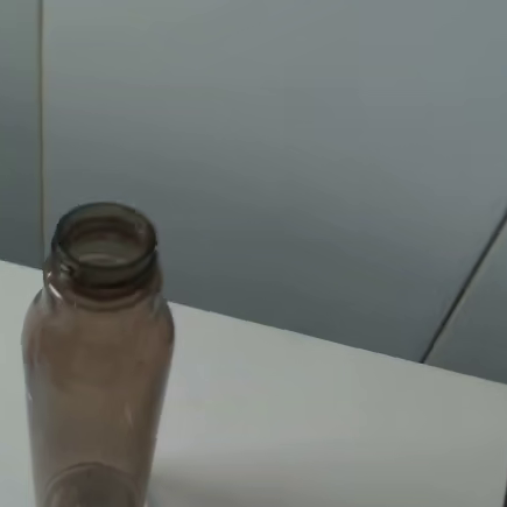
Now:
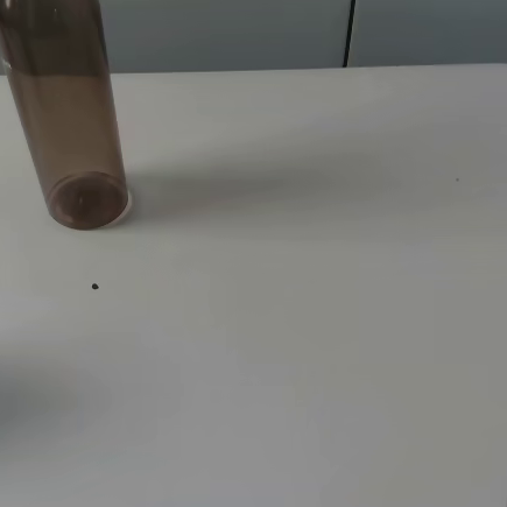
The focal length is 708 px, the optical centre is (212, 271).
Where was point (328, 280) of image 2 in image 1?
out of view
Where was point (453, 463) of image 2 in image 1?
out of view
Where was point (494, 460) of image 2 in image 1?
out of view
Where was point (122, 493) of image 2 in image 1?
out of view
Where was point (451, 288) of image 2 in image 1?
out of view
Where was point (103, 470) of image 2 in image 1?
out of view
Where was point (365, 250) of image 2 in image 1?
out of view
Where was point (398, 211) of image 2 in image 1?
out of view
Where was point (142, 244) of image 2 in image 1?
out of view
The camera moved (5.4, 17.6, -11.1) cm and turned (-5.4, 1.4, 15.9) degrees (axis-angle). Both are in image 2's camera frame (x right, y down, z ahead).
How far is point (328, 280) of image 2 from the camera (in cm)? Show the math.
In image 1: out of view, so can't triangulate
Depth by eye ≈ 51.9 cm
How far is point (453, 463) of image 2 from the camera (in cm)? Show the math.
In image 1: out of view, so can't triangulate
Depth by eye ≈ 42.3 cm
